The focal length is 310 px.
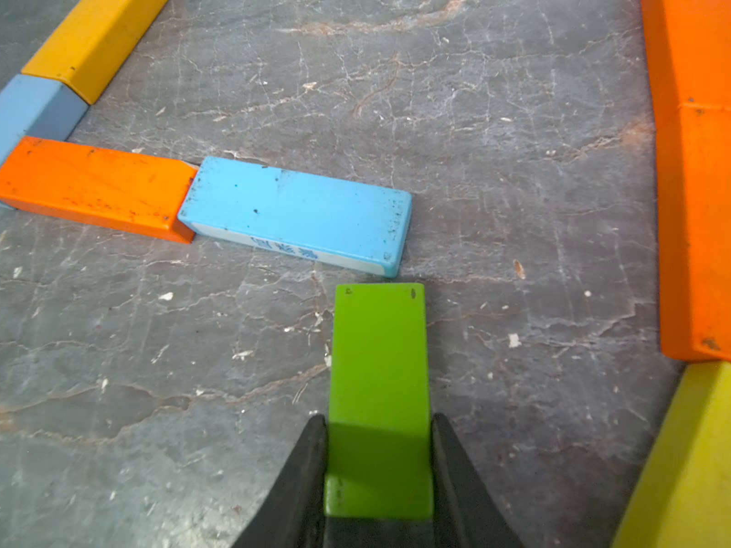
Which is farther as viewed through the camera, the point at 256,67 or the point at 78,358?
the point at 256,67

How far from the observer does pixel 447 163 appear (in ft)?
0.43

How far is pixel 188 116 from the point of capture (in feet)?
0.52

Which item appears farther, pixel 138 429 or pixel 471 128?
pixel 471 128

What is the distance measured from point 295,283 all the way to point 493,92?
0.12 metres

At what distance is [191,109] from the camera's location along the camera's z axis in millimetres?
159

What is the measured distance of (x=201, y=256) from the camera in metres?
0.13

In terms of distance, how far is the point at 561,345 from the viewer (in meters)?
0.10

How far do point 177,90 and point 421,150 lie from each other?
13.3 centimetres

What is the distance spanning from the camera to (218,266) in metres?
0.13

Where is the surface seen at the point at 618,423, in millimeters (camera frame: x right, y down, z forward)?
(80, 44, 94)

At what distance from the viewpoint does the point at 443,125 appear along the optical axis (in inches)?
5.41

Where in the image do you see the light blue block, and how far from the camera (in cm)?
[296, 213], 11.6 cm

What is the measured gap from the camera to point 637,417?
0.306 feet

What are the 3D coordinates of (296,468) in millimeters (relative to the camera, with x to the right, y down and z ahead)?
(-16, 43, 74)

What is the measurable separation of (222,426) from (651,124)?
205mm

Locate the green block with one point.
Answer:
(379, 361)

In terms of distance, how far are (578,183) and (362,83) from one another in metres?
0.11

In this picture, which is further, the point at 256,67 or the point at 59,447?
the point at 256,67
